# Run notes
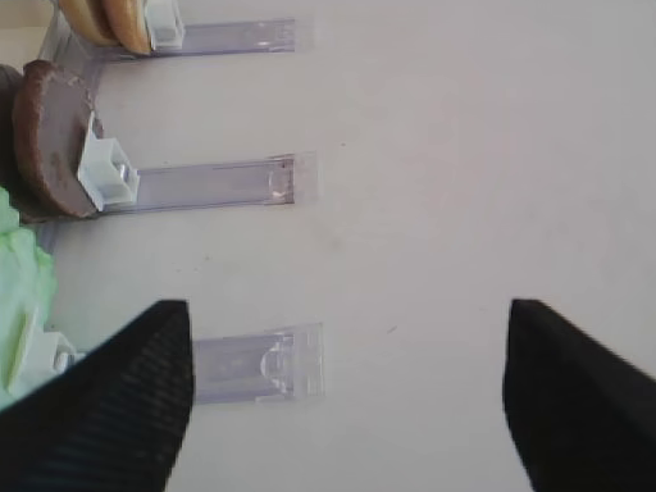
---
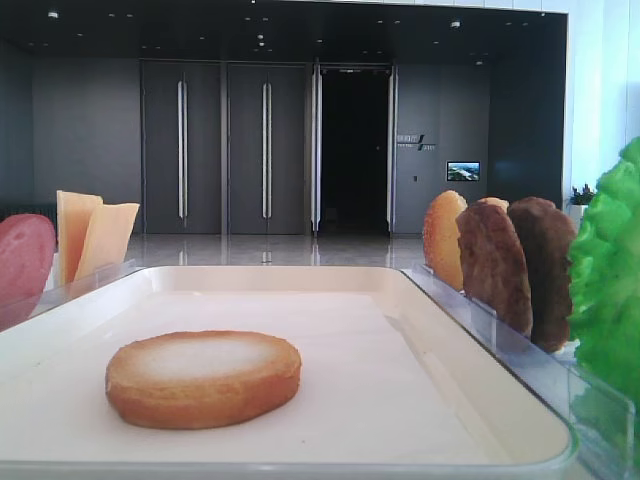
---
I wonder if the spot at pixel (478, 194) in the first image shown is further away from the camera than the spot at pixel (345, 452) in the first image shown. Yes.
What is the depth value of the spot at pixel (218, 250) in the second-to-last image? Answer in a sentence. The spot at pixel (218, 250) in the second-to-last image sits about 38.4 cm away.
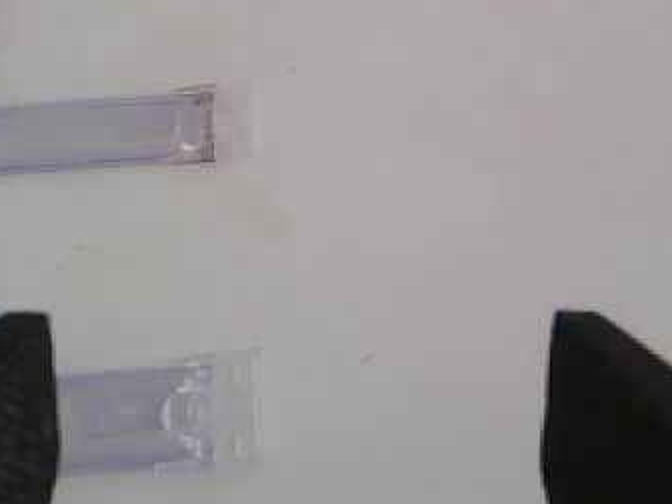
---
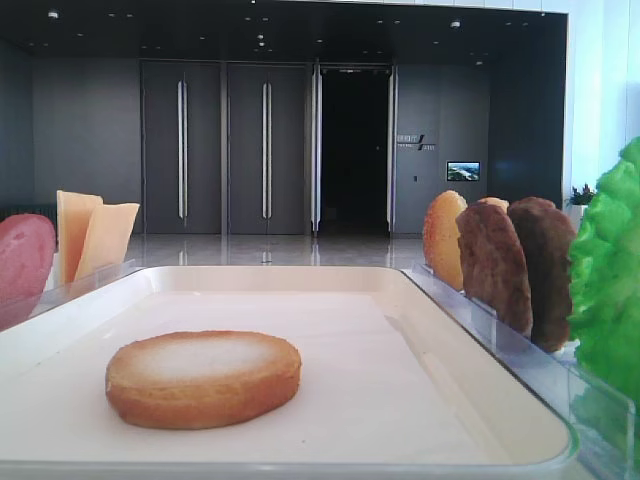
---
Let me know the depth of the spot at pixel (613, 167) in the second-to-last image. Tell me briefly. Roughly 39.3 cm from the viewpoint.
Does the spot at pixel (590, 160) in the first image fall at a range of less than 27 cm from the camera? No.
